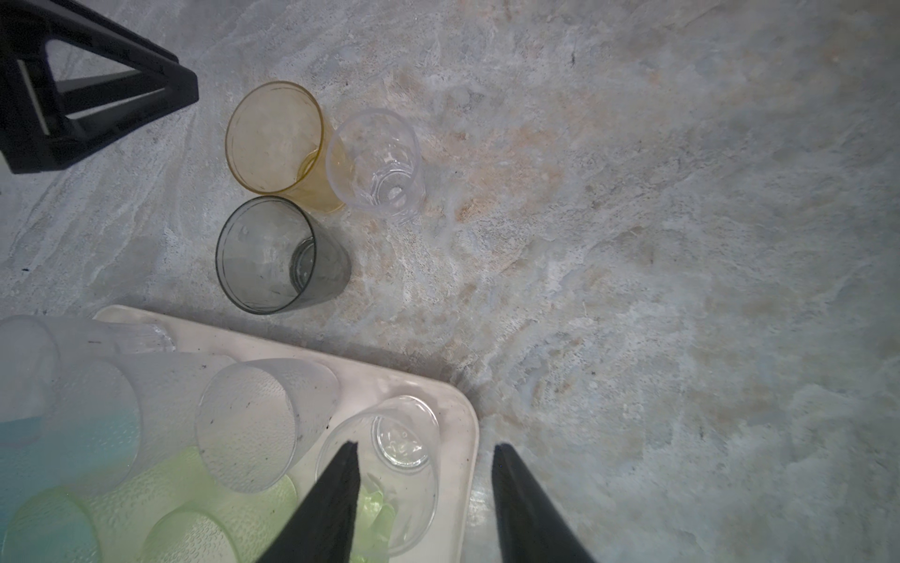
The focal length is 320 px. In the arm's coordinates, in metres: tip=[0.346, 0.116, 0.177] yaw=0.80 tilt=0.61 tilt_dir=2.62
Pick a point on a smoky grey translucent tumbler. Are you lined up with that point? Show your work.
Smoky grey translucent tumbler: at (282, 264)
Spot straight below the gripper: (458, 372)
Error right in the image ≈ -0.152 m
Error up in the image ≈ 0.085 m
Image right, in the arm's axes = (cos(yaw), sin(yaw)) = (cos(0.80), sin(0.80)) = (0.697, 0.717)
Image up, in the arm's axes = (-sin(yaw), cos(yaw)) = (-0.717, 0.697)
Move = error right × image right + error up × image up = -0.152 × (0.697, 0.717) + 0.085 × (-0.717, 0.697) = (-0.167, -0.050) m
New position = tip + move = (0.346, 0.116) + (-0.167, -0.050) = (0.179, 0.066) m
Distance to move = √((-0.167)² + (-0.050)²) = 0.174 m
Lined up (within 0.02 m)? 0.174 ≥ 0.02, so no
